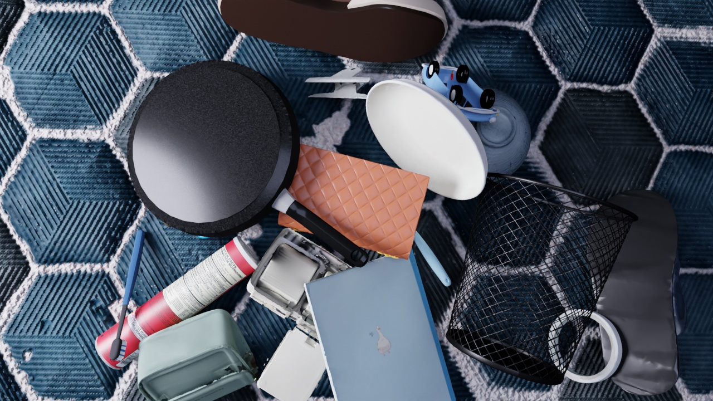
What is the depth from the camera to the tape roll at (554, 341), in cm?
66.6
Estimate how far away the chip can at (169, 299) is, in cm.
65.2
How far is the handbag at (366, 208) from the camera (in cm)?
66.4
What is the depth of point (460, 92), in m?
0.629
